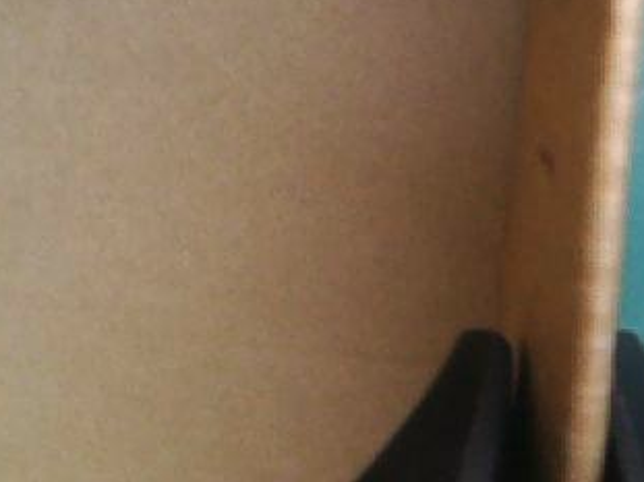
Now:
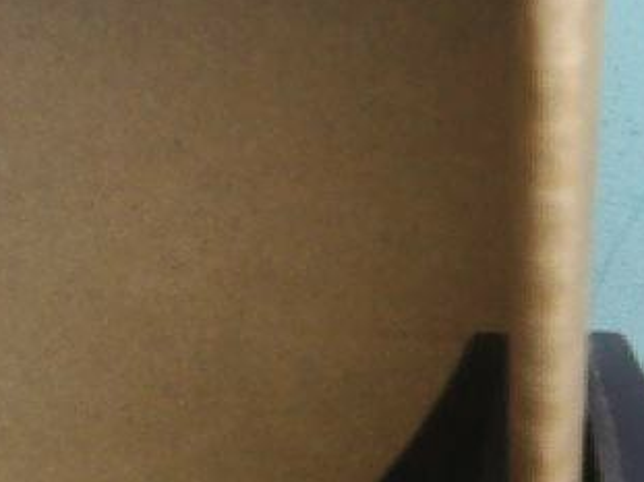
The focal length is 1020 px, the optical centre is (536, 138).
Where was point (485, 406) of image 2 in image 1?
on the gripper
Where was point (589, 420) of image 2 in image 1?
on the gripper
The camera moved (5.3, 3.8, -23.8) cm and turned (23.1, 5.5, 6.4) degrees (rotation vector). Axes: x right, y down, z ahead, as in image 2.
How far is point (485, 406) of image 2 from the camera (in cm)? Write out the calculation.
Same point in image 1: it moves with the camera, so can't triangulate
Depth by eye ≈ 9.9 cm
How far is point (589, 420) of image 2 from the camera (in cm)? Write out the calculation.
Same point in image 1: it moves with the camera, so can't triangulate
Depth by eye ≈ 9.6 cm
